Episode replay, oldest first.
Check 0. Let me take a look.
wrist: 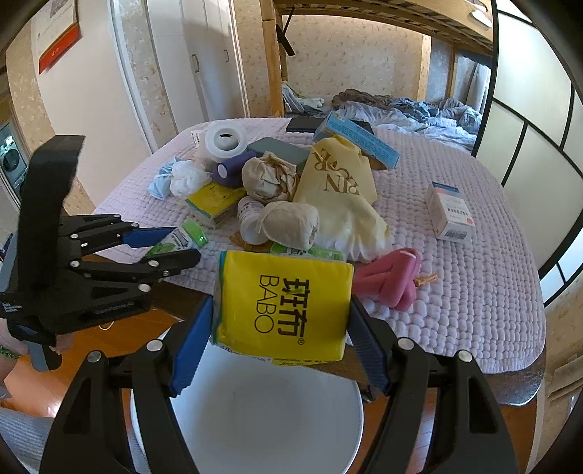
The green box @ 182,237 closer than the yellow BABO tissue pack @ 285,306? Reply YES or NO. NO
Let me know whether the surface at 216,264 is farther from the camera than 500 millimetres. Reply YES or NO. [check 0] NO
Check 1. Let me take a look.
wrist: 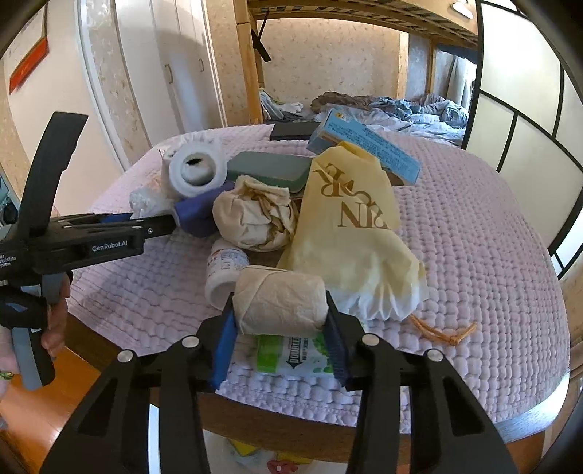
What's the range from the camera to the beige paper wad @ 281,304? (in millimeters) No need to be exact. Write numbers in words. one hundred two millimetres
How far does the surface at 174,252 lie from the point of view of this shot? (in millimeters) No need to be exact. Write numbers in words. one hundred ninety-three millimetres
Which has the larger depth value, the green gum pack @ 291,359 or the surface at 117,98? the surface at 117,98
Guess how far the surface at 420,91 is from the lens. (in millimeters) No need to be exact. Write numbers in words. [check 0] one thousand eight hundred thirty-two millimetres
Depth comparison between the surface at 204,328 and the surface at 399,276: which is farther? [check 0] the surface at 399,276
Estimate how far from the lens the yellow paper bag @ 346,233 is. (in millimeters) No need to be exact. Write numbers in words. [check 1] one hundred twenty-five millimetres
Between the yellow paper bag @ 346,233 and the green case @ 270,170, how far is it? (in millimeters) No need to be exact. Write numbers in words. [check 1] one hundred three millimetres
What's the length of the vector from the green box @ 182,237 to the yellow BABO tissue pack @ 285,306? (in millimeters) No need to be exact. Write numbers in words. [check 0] one hundred thirty-nine millimetres
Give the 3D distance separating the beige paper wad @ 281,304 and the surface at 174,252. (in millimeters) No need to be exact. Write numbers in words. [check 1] one hundred thirty-five millimetres
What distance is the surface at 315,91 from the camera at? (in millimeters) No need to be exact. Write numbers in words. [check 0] two thousand one hundred sixty-six millimetres
